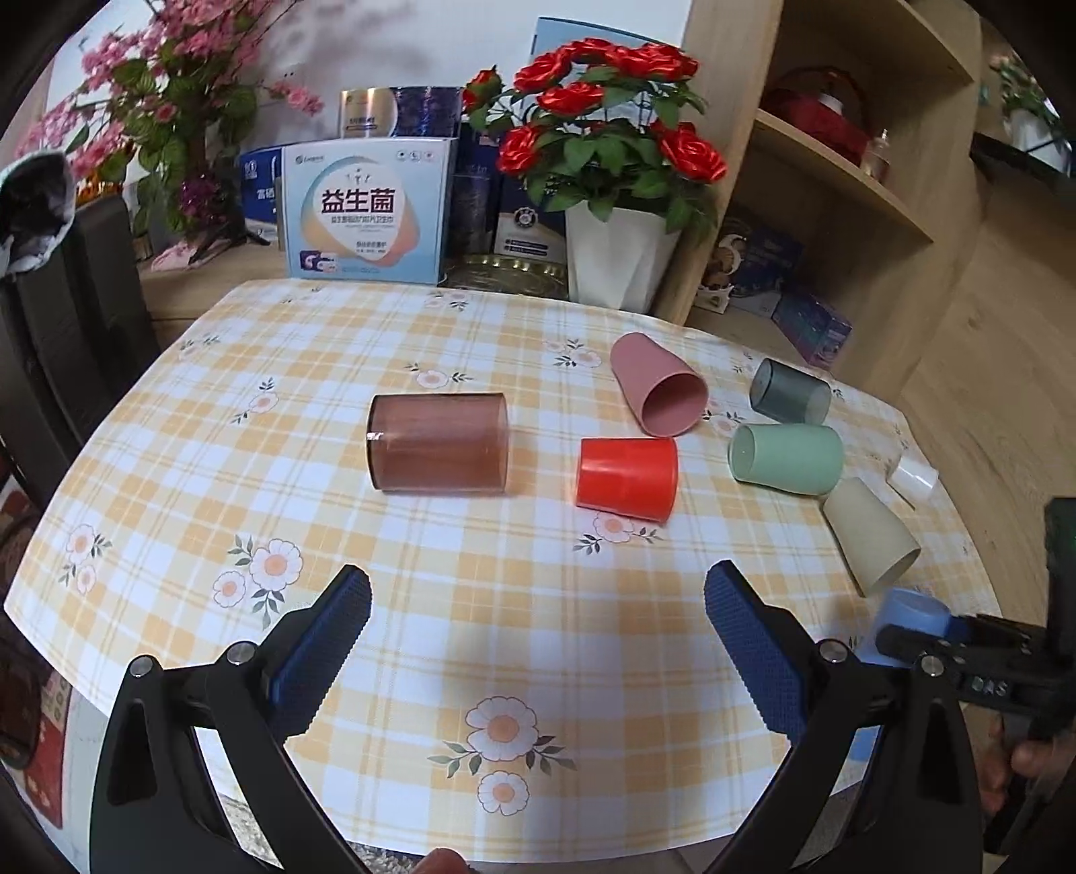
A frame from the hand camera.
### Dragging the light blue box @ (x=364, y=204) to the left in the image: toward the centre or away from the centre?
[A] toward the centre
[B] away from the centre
B

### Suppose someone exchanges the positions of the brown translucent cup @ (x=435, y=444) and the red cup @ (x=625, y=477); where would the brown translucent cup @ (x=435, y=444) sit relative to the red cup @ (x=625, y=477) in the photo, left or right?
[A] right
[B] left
A

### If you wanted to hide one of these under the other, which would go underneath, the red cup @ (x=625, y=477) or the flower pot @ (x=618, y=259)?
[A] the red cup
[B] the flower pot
A

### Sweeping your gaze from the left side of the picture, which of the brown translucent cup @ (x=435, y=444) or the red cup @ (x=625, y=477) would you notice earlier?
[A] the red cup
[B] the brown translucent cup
B

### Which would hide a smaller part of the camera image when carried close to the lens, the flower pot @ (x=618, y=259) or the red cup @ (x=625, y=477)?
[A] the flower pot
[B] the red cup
B

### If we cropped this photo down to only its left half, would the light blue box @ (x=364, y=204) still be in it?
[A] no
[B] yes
B

